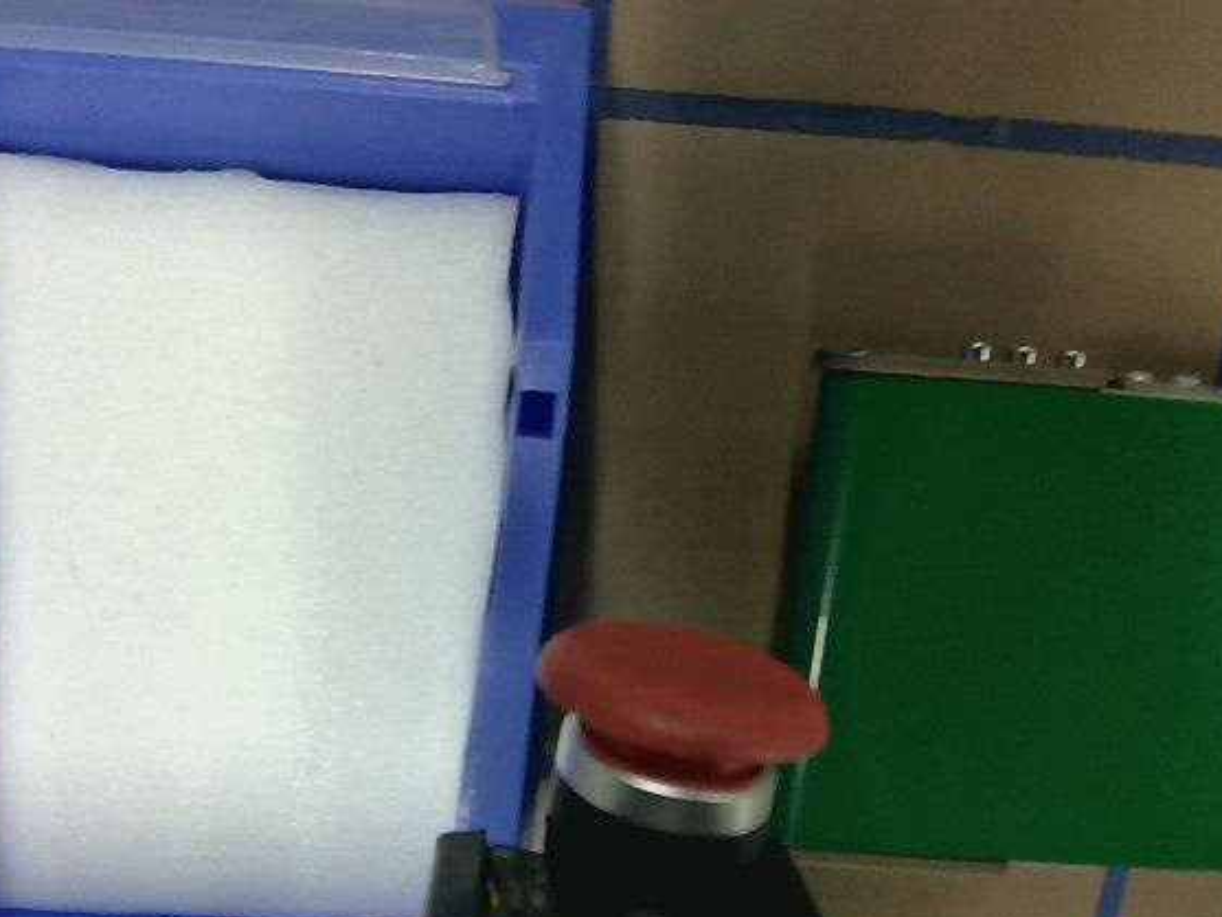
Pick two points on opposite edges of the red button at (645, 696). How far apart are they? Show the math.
True span ≈ 4.3 cm
Opposite edges: (539, 677), (828, 731)
Apparent span = √((828 - 539)² + (731 - 677)²) = 294 px
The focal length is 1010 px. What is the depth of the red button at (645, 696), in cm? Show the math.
Depth = focal length × true span / apparent span = 1010 × 4.3 / 294 = 14.8 cm
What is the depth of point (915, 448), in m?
0.30
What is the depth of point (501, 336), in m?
0.33
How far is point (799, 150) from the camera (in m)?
0.34
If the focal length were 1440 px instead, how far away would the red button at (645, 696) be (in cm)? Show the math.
Depth = focal length × true span / apparent span = 1440 × 4.3 / 294 = 21.1 cm
